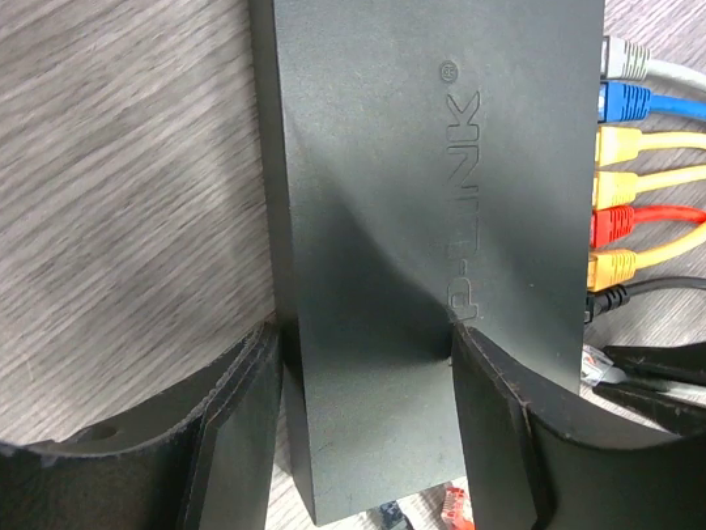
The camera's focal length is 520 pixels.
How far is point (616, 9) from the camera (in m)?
0.180
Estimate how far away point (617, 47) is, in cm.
16.3
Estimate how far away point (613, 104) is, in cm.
16.4
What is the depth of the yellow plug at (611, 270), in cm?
19.9
